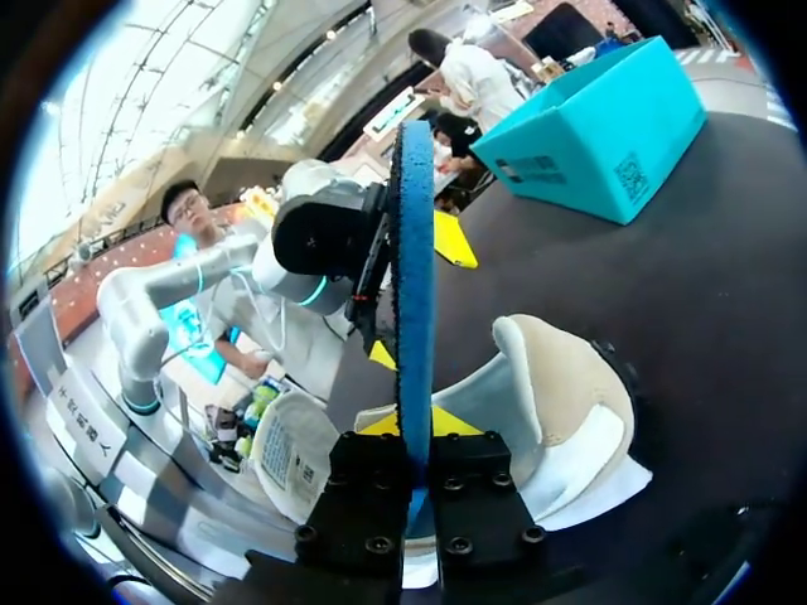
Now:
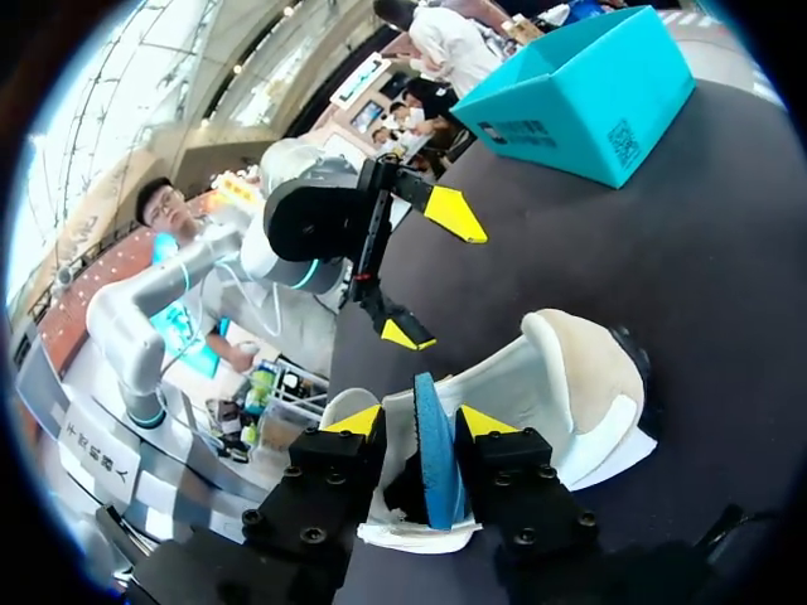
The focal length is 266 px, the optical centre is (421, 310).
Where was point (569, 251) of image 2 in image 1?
[572, 287]
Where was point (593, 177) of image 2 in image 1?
[601, 214]
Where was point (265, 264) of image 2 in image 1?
[274, 275]
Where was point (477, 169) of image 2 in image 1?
[494, 208]
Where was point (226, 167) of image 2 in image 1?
[256, 182]
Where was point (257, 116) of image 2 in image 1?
[292, 136]
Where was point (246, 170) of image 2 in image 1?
[275, 188]
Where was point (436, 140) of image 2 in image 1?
[462, 180]
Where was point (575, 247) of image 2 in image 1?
[579, 283]
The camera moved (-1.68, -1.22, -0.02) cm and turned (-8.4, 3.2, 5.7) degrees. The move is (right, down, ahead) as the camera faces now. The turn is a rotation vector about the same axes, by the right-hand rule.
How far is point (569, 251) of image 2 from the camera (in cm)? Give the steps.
Same point in image 1: (572, 287)
Lens distortion: too large to triangulate
Estimated depth ~ 23.7 cm
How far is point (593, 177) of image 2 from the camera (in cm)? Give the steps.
Same point in image 1: (601, 214)
Lens distortion: too large to triangulate
Estimated depth ~ 23.4 cm
